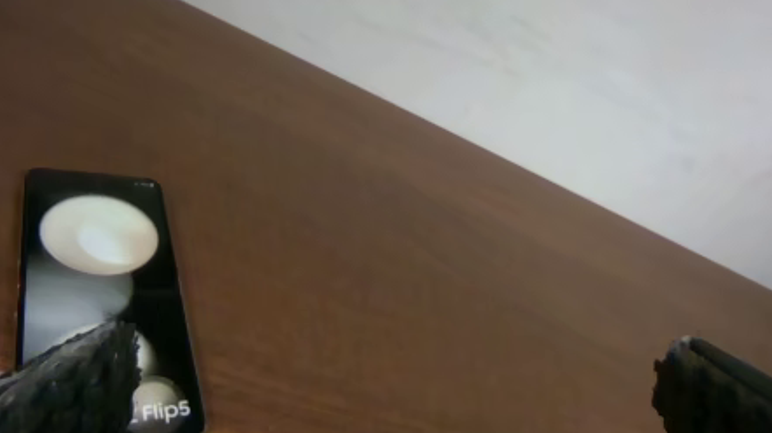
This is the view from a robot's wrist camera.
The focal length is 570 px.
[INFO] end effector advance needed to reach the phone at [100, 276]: 0.154 metres.
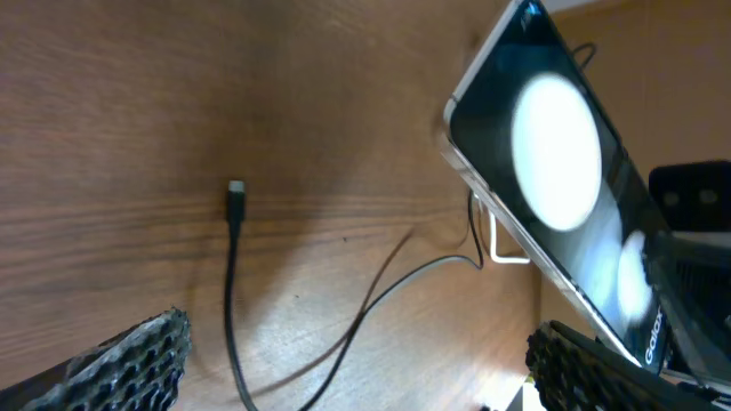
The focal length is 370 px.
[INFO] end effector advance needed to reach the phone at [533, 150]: 0.049 metres.
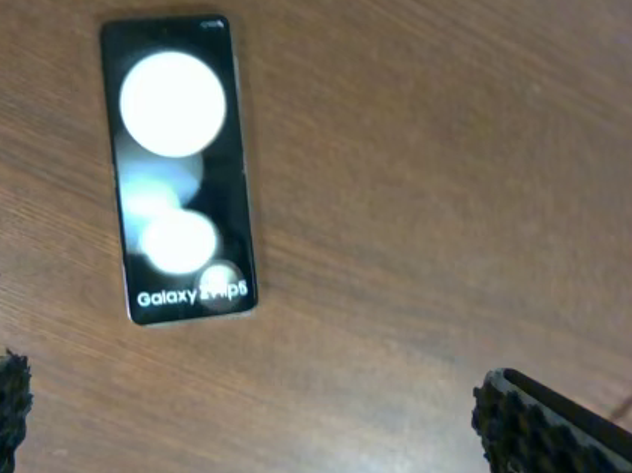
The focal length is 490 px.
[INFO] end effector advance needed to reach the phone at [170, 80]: 0.203 metres.
